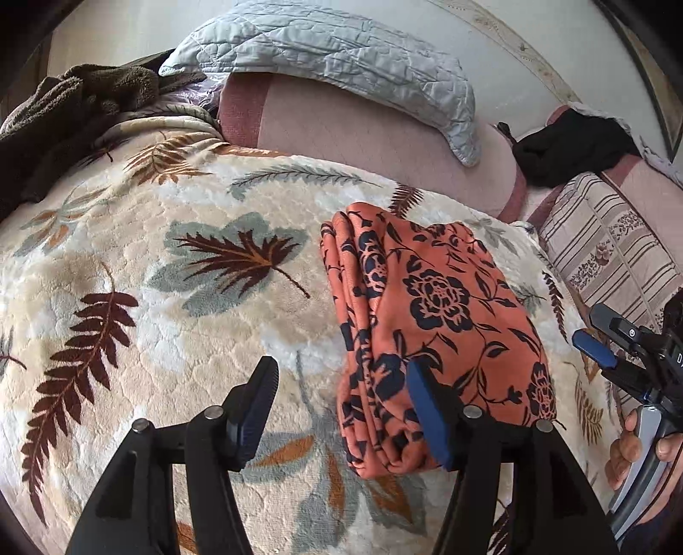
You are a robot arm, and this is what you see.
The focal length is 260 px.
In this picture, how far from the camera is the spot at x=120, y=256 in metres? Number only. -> 0.186
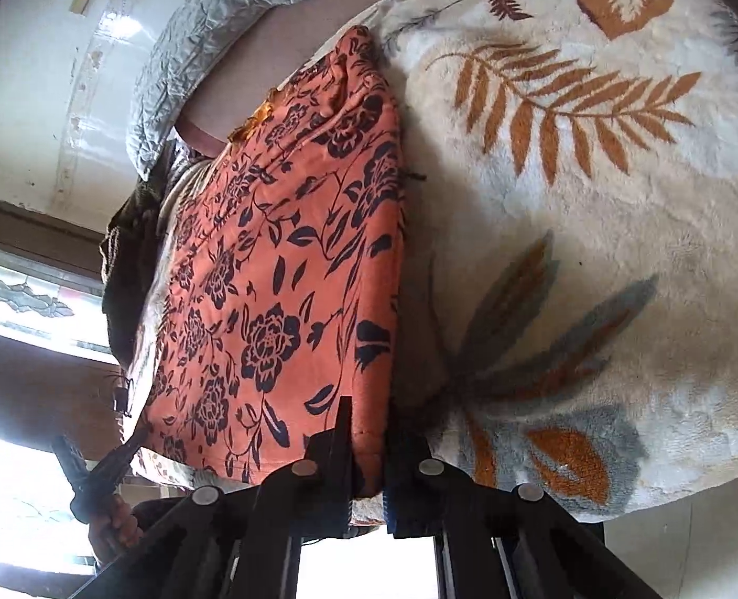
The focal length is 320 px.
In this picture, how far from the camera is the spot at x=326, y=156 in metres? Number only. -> 0.265
